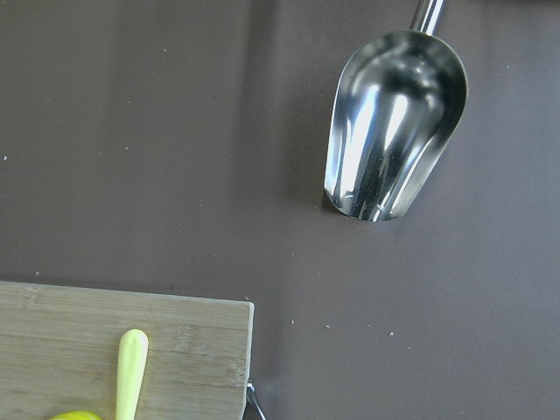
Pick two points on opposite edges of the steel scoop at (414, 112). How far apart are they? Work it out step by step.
Actual size ≈ 9.7 cm
Endpoints: (335, 98), (459, 120)
Size in pixels = √((459 − 335)² + (120 − 98)²) = 126 px
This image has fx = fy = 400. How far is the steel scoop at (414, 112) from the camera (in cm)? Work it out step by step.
Distance = focal length × actual size ÷ size in pixels = 400 × 9.7 ÷ 126 = 30.8 cm
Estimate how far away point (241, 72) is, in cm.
36.1
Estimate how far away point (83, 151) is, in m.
0.363
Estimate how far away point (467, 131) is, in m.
0.342
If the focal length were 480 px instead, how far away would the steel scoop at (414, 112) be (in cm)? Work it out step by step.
Distance = focal length × actual size ÷ size in pixels = 480 × 9.7 ÷ 126 = 37.0 cm
